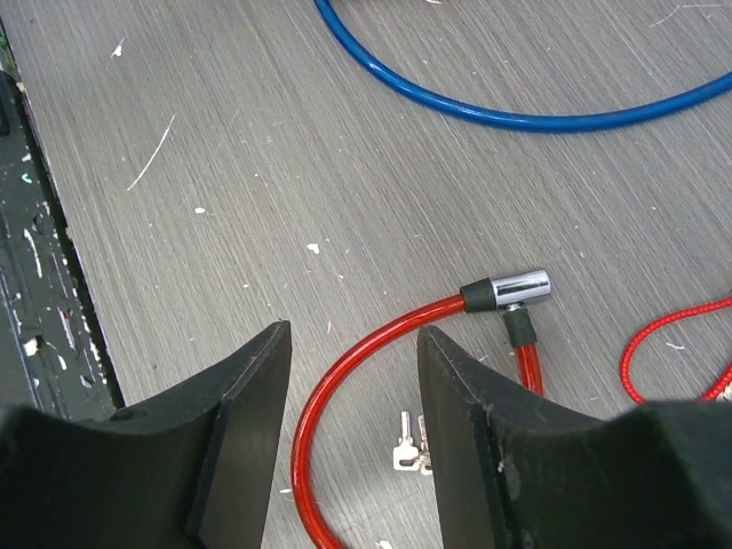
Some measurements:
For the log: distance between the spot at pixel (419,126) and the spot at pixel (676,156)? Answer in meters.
Straight line: 0.197 m.

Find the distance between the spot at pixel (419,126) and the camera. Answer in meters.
It's 0.369 m away.

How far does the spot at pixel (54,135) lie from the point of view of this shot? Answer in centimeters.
I'd estimate 41.5 cm.

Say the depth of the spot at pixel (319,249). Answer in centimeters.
Around 36.0 cm.

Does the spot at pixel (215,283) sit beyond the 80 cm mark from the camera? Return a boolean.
false

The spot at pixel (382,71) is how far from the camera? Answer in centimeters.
Maybe 37.2 cm.

